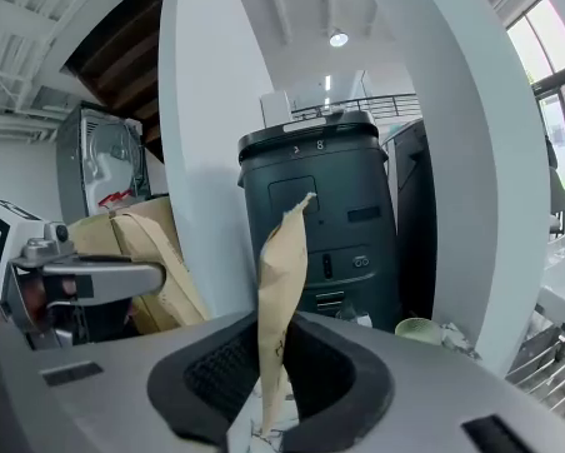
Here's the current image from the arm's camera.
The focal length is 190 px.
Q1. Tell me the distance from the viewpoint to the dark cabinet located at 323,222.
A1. 23.9 inches

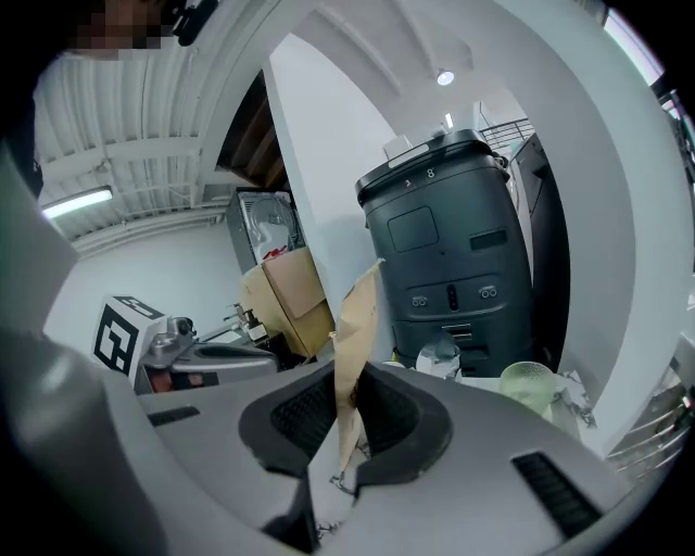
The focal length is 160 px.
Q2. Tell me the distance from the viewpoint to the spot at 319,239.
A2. 25.9 inches

